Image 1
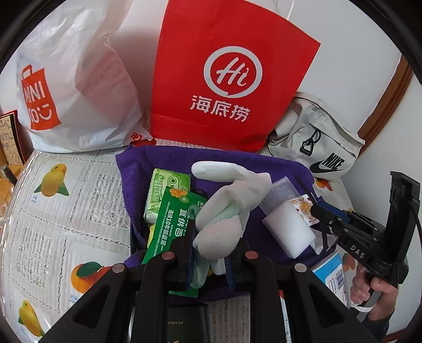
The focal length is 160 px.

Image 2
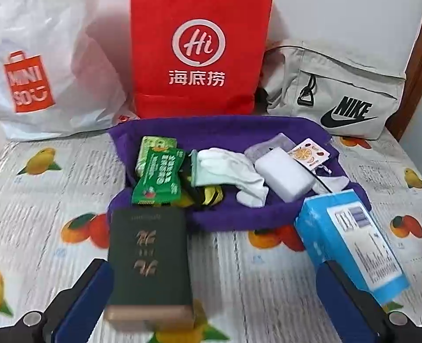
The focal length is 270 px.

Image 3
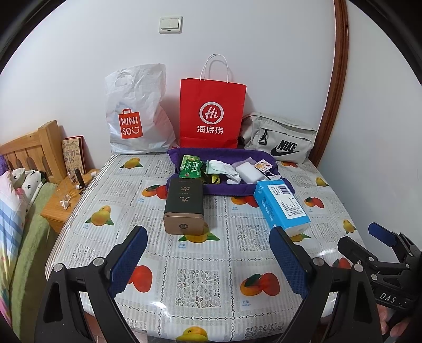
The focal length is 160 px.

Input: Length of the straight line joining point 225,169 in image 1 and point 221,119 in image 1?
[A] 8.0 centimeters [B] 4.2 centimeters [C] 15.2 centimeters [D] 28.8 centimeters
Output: C
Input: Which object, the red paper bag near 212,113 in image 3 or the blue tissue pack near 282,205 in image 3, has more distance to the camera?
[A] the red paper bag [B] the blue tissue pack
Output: A
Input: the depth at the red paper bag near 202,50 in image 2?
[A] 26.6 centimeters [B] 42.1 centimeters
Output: B
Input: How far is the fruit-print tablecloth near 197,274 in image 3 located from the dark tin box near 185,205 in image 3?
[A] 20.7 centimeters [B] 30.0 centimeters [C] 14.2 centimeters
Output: C
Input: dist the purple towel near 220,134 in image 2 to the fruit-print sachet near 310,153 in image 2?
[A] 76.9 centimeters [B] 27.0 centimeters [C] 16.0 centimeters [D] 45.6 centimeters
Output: C
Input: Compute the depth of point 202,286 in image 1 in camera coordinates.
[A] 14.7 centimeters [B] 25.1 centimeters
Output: A
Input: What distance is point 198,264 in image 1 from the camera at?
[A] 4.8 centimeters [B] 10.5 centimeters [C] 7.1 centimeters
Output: B
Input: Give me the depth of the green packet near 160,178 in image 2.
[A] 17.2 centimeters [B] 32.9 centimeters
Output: B
